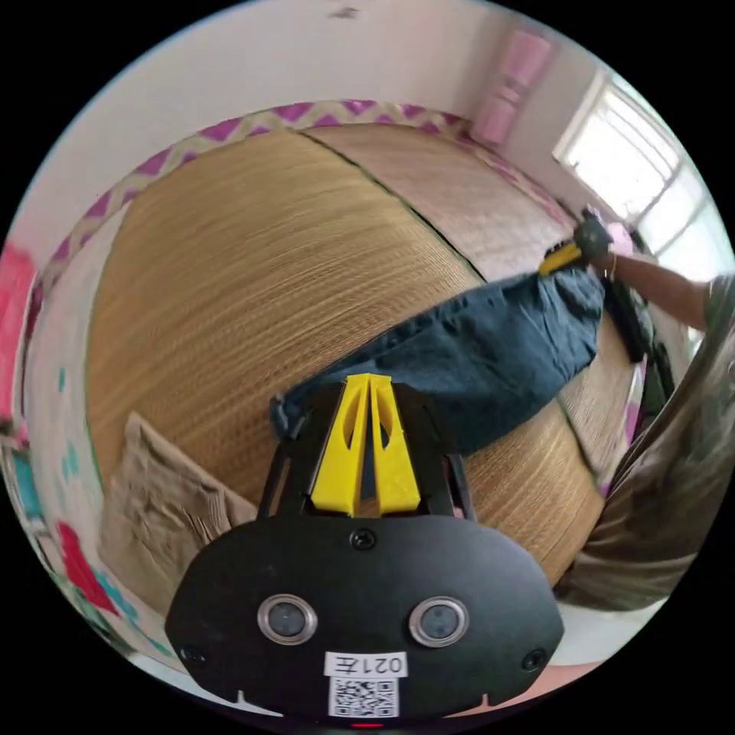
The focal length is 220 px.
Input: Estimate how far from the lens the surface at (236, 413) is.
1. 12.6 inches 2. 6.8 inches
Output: 1
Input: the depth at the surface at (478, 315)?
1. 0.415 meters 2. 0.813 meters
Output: 1
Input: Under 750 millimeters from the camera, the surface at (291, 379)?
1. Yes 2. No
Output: 1
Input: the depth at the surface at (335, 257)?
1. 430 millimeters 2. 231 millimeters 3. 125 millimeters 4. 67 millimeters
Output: 1
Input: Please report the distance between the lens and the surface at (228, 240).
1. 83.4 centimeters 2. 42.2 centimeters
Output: 2
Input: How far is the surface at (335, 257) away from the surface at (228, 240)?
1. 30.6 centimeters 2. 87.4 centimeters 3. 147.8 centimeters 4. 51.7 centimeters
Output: 1
